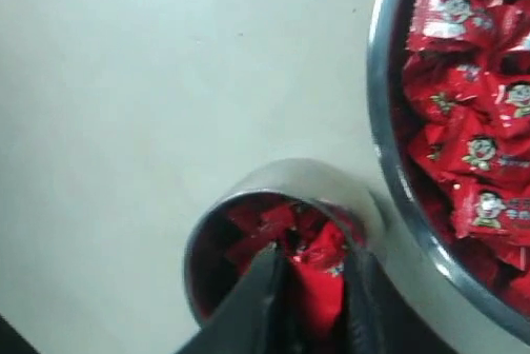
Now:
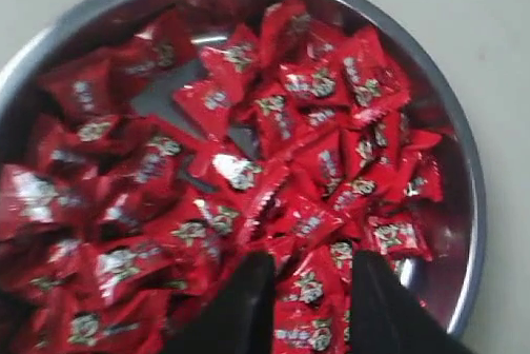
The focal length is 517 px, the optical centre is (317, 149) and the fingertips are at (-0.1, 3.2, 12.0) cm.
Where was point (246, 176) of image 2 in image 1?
out of view
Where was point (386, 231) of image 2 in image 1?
out of view
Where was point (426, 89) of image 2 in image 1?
out of view
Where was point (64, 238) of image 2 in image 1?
[465, 63]
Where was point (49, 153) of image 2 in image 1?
out of view
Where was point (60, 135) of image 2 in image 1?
out of view
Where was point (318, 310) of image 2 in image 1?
out of view
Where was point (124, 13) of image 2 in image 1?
out of view
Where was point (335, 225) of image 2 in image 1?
out of view
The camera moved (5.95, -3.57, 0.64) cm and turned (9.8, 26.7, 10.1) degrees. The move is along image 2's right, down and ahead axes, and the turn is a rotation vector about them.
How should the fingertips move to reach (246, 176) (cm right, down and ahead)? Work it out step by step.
In image 1: out of view, so can't triangulate
Depth by eye ≈ 24.6 cm
Right of the camera = (x - centre x) * depth / focal length = (246 - 317) * 24.6 / 517 = -3.4 cm
Down from the camera = (y - centre y) * depth / focal length = (176 - 149) * 24.6 / 517 = 1.3 cm
From the fingertips = (right, down, depth) - fingertips = (-3.4, 1.3, 24.6) - (-0.1, 3.2, 12.0) = (-3.3, -1.9, 12.6) cm
Is that point where the fingertips would close? no
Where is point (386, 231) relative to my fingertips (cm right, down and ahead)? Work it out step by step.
In image 1: out of view, so can't triangulate
Depth by eye ≈ 26.7 cm
Right of the camera = (x - centre x) * depth / focal length = (386 - 317) * 26.7 / 517 = 3.6 cm
Down from the camera = (y - centre y) * depth / focal length = (231 - 149) * 26.7 / 517 = 4.2 cm
From the fingertips = (right, down, depth) - fingertips = (3.6, 4.2, 26.7) - (-0.1, 3.2, 12.0) = (3.7, 1.0, 14.7) cm
Is that point where the fingertips would close? no
